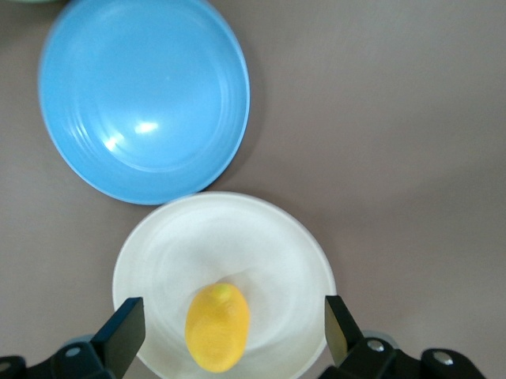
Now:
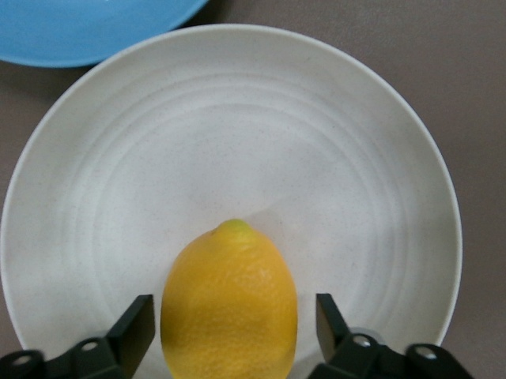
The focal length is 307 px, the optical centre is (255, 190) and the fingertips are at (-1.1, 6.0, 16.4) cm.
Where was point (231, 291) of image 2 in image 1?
[216, 320]
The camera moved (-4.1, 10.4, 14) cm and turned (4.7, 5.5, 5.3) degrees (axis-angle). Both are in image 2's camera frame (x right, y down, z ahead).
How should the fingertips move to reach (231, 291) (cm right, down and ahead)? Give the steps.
Same point in image 1: (216, 320)
Lens distortion: small
Without the rotation = (216, 320) rotated by (-4.7, -5.5, -5.3) degrees = (198, 358)
Shift in y = 358 - 291 = 67 px
Pixels from centre = 358 - 190 = 168 px
Depth = (focal length · move down - pixels from centre · move ahead) / shift = (307 · 10.4 - 168 · 14) / 67 = (3192.8 - 2352) / 67 = 840.8 / 67 = 12.5 cm
Right of the camera = (x - centre x) · depth / focal length = (231 - 255) · 12.5 / 307 = -1.0 cm
Down from the camera = (y - centre y) · depth / focal length = (291 - 190) · 12.5 / 307 = 4.1 cm
From the fingertips = (right, down, depth) - fingertips = (-1.0, 4.1, 12.5) - (-1.1, 6.0, 16.4) = (0.1, -1.9, -3.9) cm
Between the fingers? no
